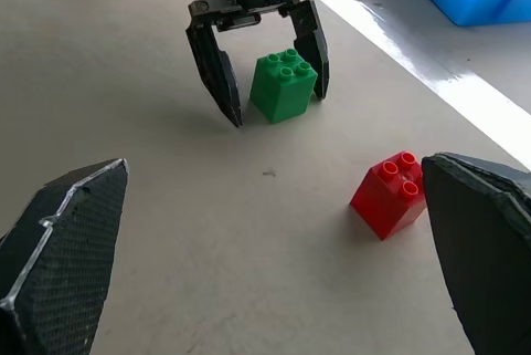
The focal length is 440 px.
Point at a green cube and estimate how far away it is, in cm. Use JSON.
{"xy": [285, 79], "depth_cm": 28.4}
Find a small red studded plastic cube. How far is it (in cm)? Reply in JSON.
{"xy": [389, 199], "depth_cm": 23.9}
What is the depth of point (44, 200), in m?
0.073
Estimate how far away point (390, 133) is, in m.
0.321
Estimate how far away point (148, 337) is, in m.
0.202
